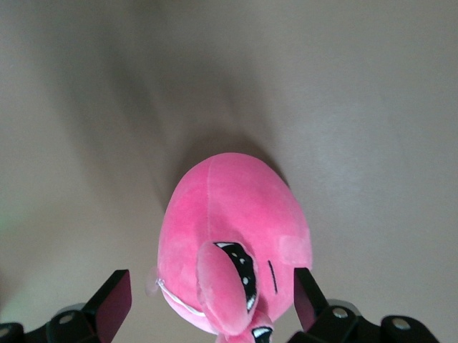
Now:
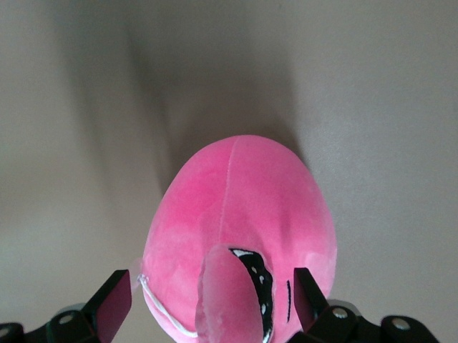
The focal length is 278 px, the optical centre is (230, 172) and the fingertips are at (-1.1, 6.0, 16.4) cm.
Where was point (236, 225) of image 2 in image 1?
[220, 226]
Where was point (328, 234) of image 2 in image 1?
[297, 220]
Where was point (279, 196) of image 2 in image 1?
[249, 197]
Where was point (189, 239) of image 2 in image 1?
[187, 243]
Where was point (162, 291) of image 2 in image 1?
[176, 287]
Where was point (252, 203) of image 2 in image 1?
[230, 207]
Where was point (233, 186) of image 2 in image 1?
[213, 197]
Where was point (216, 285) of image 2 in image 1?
[206, 268]
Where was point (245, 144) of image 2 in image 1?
[219, 162]
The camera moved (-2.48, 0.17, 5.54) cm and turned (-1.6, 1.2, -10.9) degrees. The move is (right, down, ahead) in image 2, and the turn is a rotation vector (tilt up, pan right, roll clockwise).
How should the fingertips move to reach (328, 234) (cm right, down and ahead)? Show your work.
Match in image 1: (297, 220)
Lens distortion: small
Without the rotation = (297, 220) rotated by (1.6, -1.2, 10.9) degrees = (281, 223)
Parallax in x = 281 − 328 = -47 px
Pixels from centre = 281 − 230 = 51 px
Depth = (focal length × move right − pixels from centre × move ahead) ÷ parallax = (278 × (-2.48) − 51 × 5.54) ÷ (-47) = (-689.44 − 282.54) ÷ (-47) = -971.98 ÷ (-47) = 20.7 cm
Right of the camera = (x − centre x) × depth ÷ focal length = (328 − 230) × 20.7 ÷ 278 = 7.3 cm
Down from the camera = (y − centre y) × depth ÷ focal length = (234 − 172) × 20.7 ÷ 278 = 4.6 cm
From the fingertips = (right, down, depth) − fingertips = (7.3, 4.6, 20.7) − (-1.1, 6.0, 16.4) = (8.4, -1.4, 4.3) cm
Is that point where the fingertips would close? no
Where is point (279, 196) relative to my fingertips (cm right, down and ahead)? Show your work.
Match in image 1: (249, 197)
Lens distortion: small
Without the rotation = (249, 197) rotated by (1.6, -1.2, 10.9) degrees = (239, 192)
Parallax in x = 239 − 279 = -40 px
Pixels from centre = 239 − 230 = 9 px
Depth = (focal length × move right − pixels from centre × move ahead) ÷ parallax = (278 × (-2.48) − 9 × 5.54) ÷ (-40) = (-689.44 − 49.86) ÷ (-40) = -739.3 ÷ (-40) = 18.5 cm
Right of the camera = (x − centre x) × depth ÷ focal length = (279 − 230) × 18.5 ÷ 278 = 3.3 cm
Down from the camera = (y − centre y) × depth ÷ focal length = (196 − 172) × 18.5 ÷ 278 = 1.6 cm
From the fingertips = (right, down, depth) − fingertips = (3.3, 1.6, 18.5) − (-1.1, 6.0, 16.4) = (4.4, -4.4, 2.1) cm
Is that point where the fingertips would close? no
